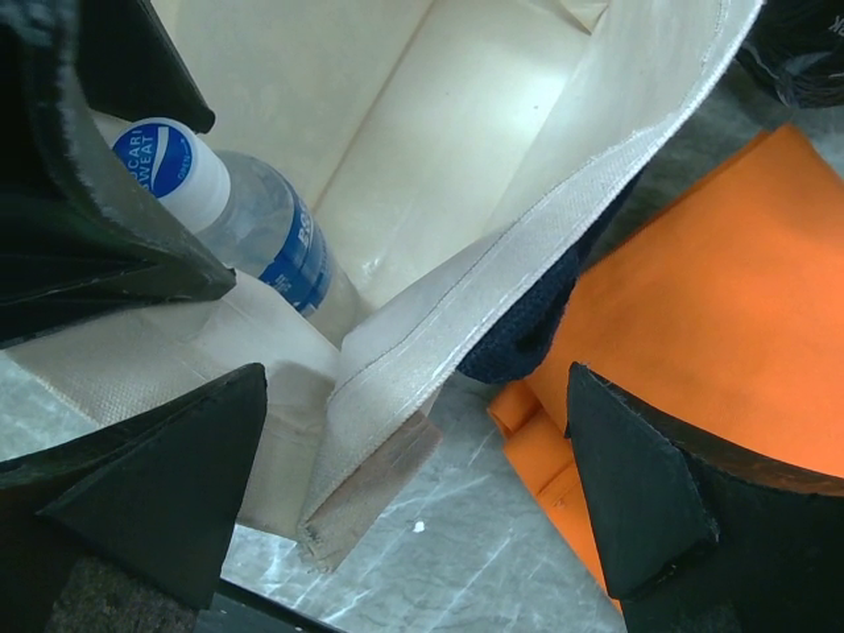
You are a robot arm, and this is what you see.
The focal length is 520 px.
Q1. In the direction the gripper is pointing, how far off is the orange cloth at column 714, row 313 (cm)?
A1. Around 12.0 cm to go.

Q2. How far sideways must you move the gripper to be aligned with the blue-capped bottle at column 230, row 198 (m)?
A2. 0.065 m left, roughly.

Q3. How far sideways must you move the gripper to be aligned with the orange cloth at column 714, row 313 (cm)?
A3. About 17.5 cm right, I think.

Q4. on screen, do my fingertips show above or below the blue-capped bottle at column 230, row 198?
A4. In the photo, the fingertips are below the blue-capped bottle at column 230, row 198.

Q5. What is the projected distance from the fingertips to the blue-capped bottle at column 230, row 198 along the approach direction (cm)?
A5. Approx. 6.3 cm.

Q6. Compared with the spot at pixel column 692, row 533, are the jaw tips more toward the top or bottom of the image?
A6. The jaw tips are closer to the top edge than the spot at pixel column 692, row 533.

